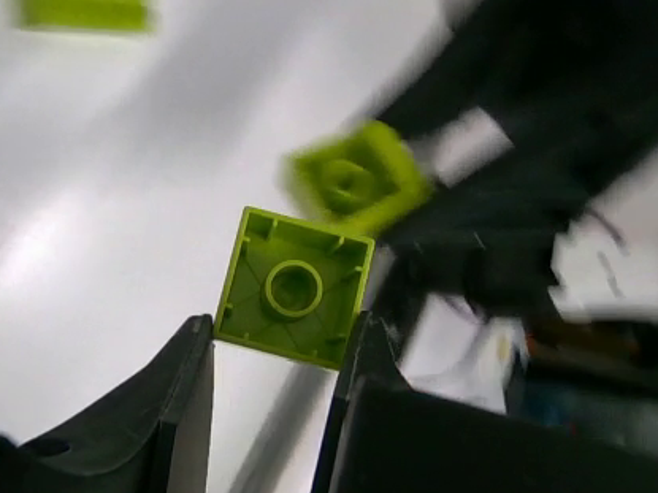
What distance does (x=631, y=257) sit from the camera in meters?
0.524

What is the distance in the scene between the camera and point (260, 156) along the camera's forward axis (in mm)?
420

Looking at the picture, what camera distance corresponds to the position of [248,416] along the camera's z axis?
1.415ft

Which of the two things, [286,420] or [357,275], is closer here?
[357,275]

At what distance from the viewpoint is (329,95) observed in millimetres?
491

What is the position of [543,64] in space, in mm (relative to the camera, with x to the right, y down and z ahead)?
(74, -63, 227)

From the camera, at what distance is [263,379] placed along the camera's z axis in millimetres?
446

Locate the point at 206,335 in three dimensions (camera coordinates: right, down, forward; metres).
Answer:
(-0.026, 0.019, 0.132)

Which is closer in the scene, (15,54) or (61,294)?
(15,54)

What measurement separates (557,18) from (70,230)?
22.3 cm

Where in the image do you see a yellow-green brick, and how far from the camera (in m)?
[294,284], 0.148 m

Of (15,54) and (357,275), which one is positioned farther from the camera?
(15,54)

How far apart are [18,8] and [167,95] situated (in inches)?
3.76

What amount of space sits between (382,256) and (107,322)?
1.060 ft

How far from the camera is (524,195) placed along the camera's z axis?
8.76 inches

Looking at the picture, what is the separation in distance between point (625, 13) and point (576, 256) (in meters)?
0.375

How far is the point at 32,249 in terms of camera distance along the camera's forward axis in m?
0.271

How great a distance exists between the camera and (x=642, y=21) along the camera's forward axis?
7.50 inches
